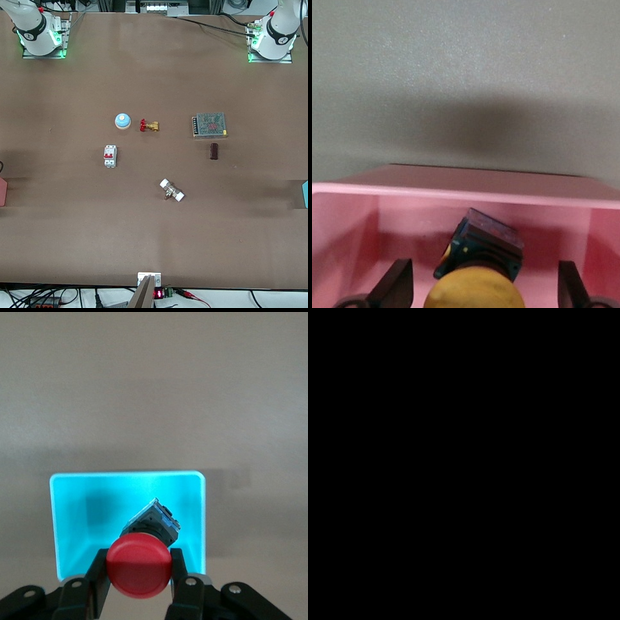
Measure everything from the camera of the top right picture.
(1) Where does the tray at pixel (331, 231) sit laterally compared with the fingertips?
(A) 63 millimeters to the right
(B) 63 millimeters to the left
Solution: (B)
